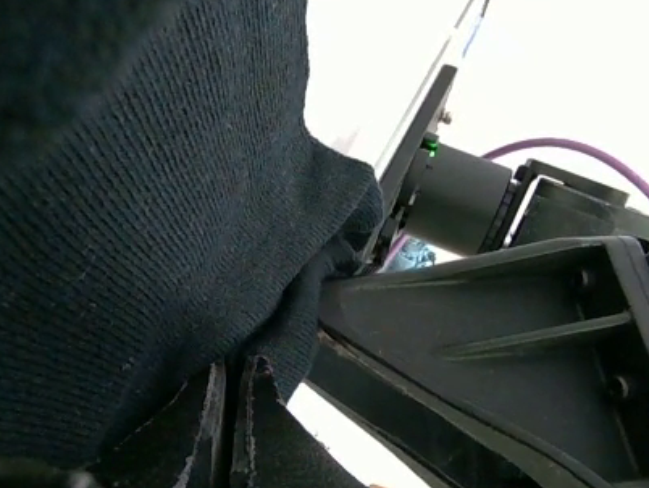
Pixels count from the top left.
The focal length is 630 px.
Q1. camera to point (223, 223) distance pls
Give it in cm. Roughly is fine. Leave out the unit.
A1. 13

Q2. Relative to point (385, 29), how far back does point (640, 215) sit (cm)? Roughly is fine. Leave out the unit.
A2. 14

Q3. How much distance separates the camera from point (233, 204) (cm)? Roughly is fine. Leave out the unit.
A3. 13

Q4. Find the distance between point (343, 380) and the camera. Give it in cm. Roughly is fine. Leave out the unit.
A4. 19

Q5. Which of these is closer to the viewer: point (585, 359) or point (417, 133)?
A5. point (585, 359)

Q6. Please compute the straight-line distance between point (385, 29) and point (343, 380). Give it in cm. Roughly is fine. Leave out the unit.
A6. 12

Q7. Between point (640, 215) and point (417, 133), how far is it (cm)? Roughly is fine. Leave out the unit.
A7. 14

